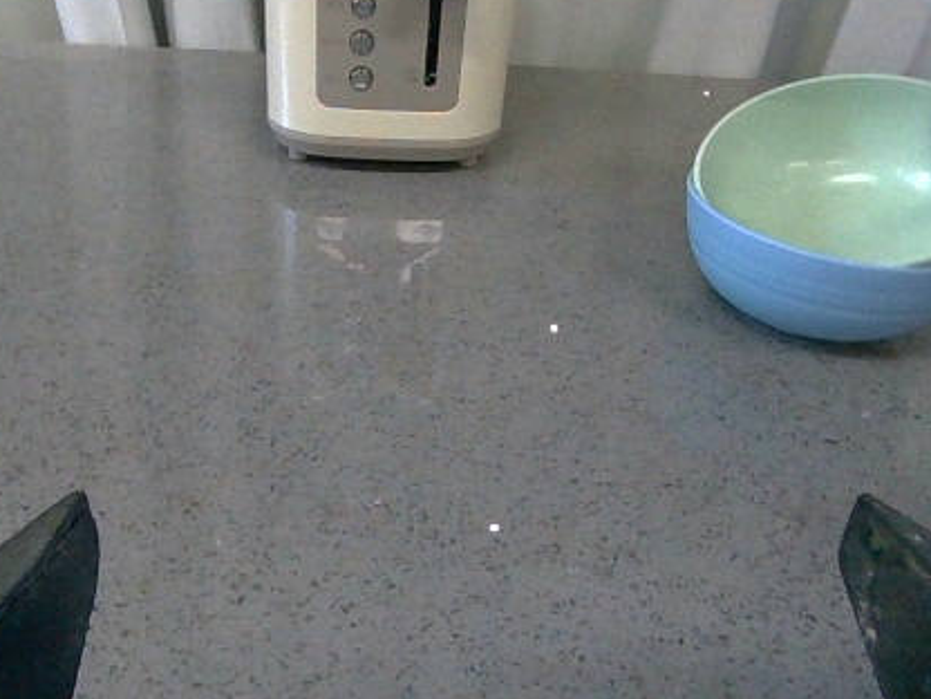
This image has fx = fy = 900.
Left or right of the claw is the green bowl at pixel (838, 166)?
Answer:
right
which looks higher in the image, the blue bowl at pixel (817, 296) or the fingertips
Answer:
the blue bowl at pixel (817, 296)
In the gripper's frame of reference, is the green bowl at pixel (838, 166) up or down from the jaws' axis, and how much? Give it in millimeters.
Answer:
down 82
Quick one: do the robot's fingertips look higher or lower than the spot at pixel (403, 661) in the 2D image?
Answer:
higher
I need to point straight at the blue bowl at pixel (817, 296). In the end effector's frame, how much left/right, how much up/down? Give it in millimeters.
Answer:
right 179, down 104
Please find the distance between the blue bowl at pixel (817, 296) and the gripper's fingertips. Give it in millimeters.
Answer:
331
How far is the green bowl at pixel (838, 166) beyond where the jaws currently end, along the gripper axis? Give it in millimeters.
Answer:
361
